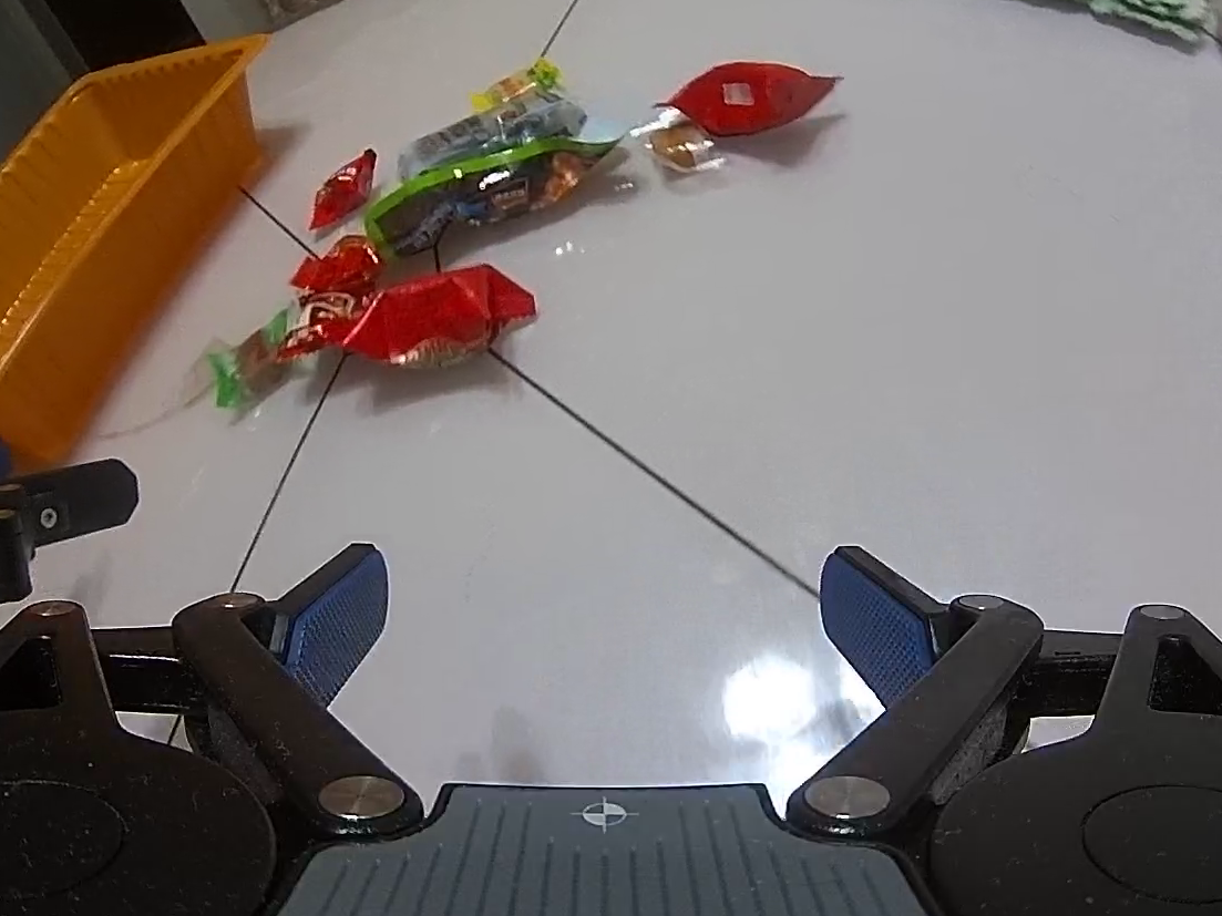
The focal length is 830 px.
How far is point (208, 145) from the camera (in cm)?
39.5
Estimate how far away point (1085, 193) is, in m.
0.276
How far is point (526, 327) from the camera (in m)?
0.309
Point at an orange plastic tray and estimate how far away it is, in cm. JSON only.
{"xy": [53, 326], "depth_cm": 31.6}
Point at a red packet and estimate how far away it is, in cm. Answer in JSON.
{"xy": [730, 101], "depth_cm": 32.5}
